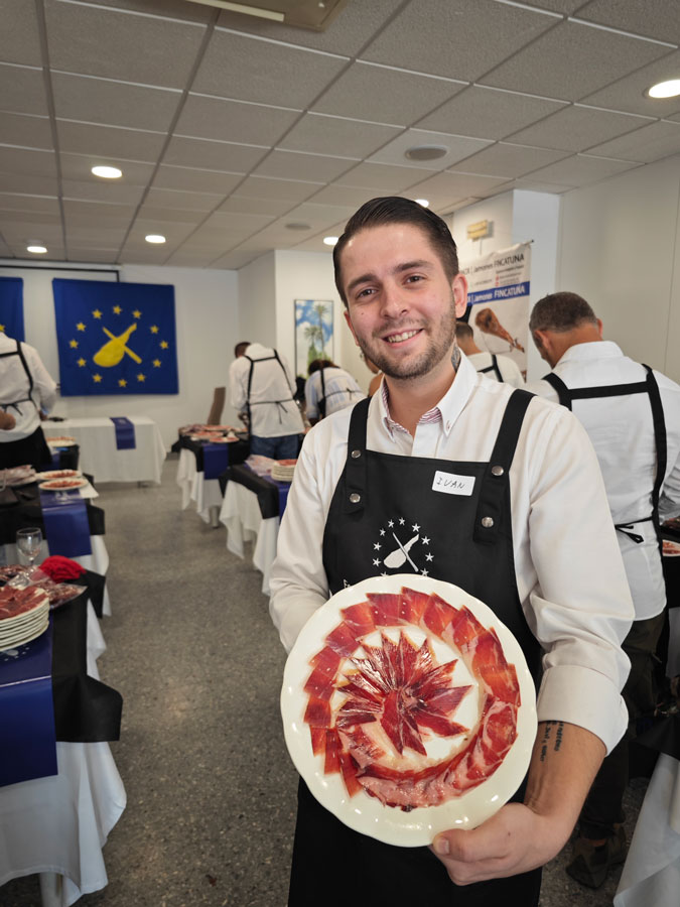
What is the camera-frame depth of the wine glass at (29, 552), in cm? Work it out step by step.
Edges: (31, 528), (28, 571)
Actual size parallel to the image plane: about 14.2 cm
Size in pixels = sqrt((31 - 28)^2 + (571 - 528)^2) = 43 px
Focal length: about 570 px
Distance from the camera = focal length * actual size / size in pixels = 570 * 14.2 / 43 = 188.2 cm
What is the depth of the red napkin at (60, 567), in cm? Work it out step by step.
Edges: (40, 569), (84, 569)
Actual size parallel to the image plane: about 14.9 cm
Size in pixels = 84 - 40 = 44 px
Distance from the camera = focal length * actual size / size in pixels = 570 * 14.9 / 44 = 193.0 cm
